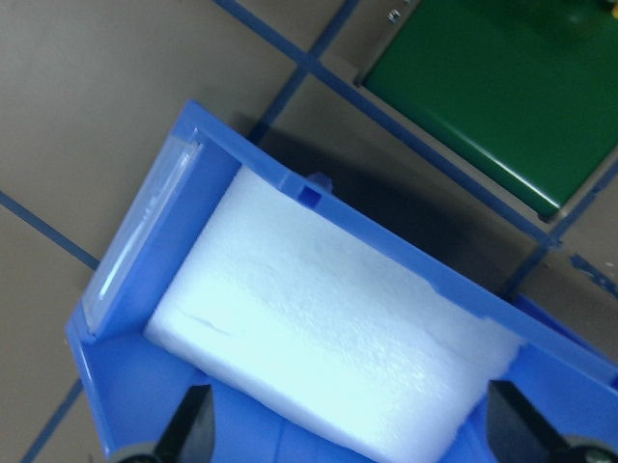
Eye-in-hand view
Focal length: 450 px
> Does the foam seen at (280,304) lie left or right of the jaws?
left
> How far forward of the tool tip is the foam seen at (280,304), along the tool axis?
roughly 186 mm
